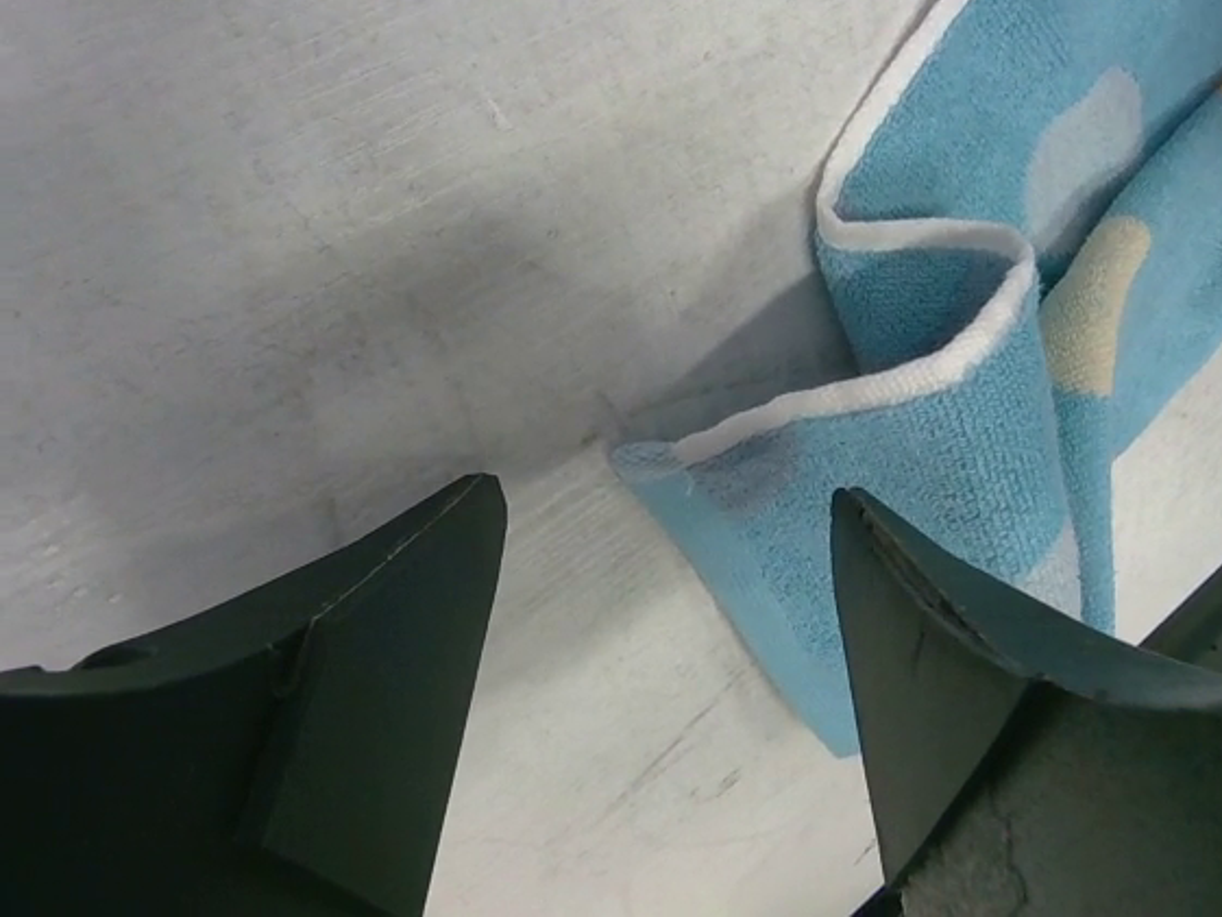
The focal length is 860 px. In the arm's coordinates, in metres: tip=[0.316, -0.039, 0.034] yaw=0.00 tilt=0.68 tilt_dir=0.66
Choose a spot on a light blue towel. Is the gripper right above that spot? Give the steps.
Light blue towel: at (1057, 105)
Going straight down, the gripper lands at: (608, 448)
Offset right in the image ≈ 0.119 m
Offset up in the image ≈ 0.054 m
Image right, in the arm's axes = (cos(yaw), sin(yaw)) = (cos(0.00), sin(0.00)) = (1.000, 0.000)
Image up, in the arm's axes = (-sin(yaw), cos(yaw)) = (0.000, 1.000)
Move = offset right × image right + offset up × image up = 0.119 × (1.000, 0.000) + 0.054 × (0.000, 1.000) = (0.119, 0.054) m
Goal = tip + move = (0.316, -0.039) + (0.119, 0.054) = (0.435, 0.015) m
Distance to move = √(0.119² + 0.054²) = 0.131 m
Lined up (within 0.02 m)? 0.131 ≥ 0.02, so no
